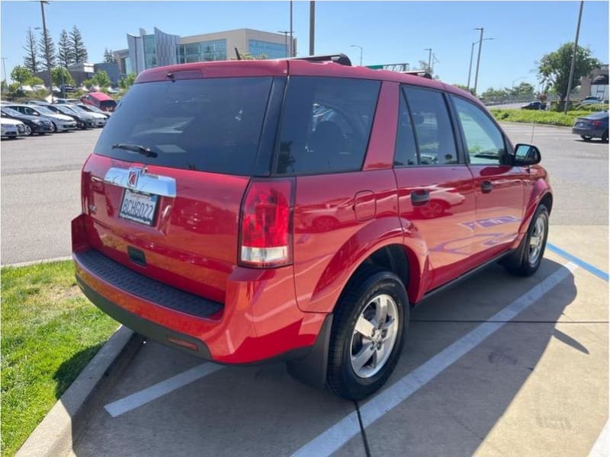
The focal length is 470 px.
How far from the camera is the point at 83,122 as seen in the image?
29422mm

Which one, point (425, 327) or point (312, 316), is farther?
point (425, 327)

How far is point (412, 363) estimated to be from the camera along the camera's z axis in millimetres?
3381

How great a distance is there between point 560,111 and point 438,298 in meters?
44.8

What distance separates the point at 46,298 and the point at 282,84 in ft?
9.81

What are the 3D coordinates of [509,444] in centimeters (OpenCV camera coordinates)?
(112, 118, 259)

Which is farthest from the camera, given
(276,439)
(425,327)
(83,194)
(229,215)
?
(425,327)

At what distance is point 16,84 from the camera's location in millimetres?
62594

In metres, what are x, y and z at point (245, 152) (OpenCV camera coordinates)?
(-0.28, -0.36, 2.24)

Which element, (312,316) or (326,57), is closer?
(312,316)

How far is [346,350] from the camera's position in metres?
2.64

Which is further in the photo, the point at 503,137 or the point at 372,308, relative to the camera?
the point at 503,137

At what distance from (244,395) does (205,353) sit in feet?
2.88

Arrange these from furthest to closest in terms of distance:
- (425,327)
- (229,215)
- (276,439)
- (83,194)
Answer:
(425,327)
(83,194)
(276,439)
(229,215)

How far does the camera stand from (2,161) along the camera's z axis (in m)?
13.2

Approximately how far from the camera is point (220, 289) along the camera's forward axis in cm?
228

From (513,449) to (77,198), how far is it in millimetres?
7853

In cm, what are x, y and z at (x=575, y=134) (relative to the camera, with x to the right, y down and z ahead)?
(1420, -495, 2484)

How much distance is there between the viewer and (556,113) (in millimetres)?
36031

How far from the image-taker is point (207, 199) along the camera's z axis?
7.35ft

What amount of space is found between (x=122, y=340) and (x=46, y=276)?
1564 millimetres

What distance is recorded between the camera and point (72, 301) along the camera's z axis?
4008 mm

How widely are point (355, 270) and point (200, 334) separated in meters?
0.94
